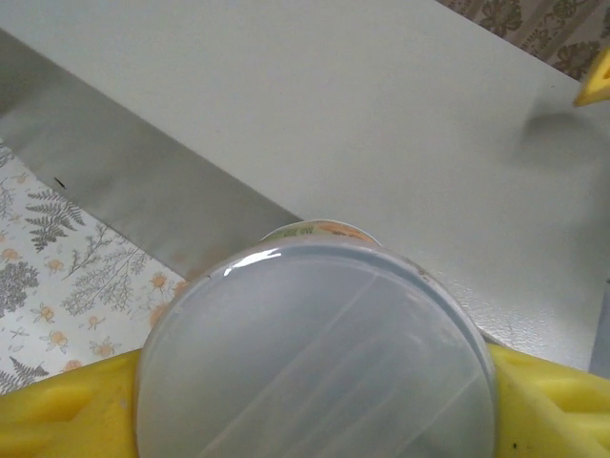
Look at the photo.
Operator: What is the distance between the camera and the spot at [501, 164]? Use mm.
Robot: 219 mm
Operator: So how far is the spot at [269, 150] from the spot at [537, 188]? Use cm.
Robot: 16 cm
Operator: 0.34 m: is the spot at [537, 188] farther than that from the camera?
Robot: Nope
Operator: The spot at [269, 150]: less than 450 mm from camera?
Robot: Yep
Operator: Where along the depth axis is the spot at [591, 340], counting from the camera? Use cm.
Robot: 18 cm
